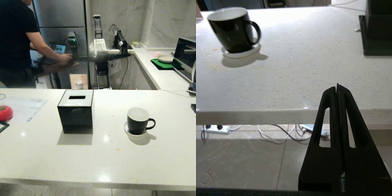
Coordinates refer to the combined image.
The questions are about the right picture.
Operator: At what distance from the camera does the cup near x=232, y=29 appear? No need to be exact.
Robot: 17 in
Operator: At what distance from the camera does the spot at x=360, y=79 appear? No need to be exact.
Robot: 14 in
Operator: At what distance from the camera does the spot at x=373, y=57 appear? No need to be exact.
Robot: 16 in
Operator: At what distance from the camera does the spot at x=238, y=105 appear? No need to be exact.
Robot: 13 in
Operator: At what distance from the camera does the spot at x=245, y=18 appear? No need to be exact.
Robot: 17 in
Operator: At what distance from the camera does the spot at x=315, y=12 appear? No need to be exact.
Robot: 26 in
